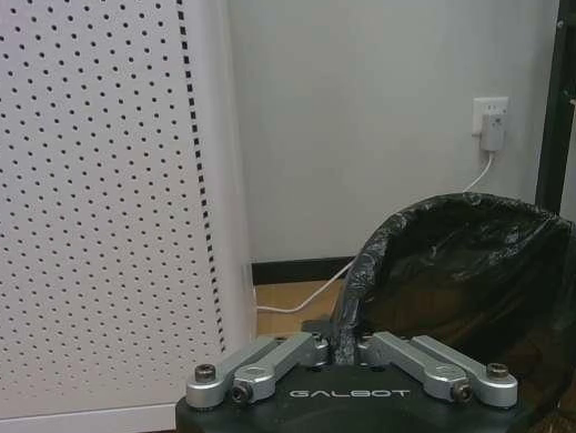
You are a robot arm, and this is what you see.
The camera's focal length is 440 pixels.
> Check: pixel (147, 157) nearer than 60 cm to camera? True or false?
True
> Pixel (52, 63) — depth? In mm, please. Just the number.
450
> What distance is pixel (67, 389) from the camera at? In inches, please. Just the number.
22
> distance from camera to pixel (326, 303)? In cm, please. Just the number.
100
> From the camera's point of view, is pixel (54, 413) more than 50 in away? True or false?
False
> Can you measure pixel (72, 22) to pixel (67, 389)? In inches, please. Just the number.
17
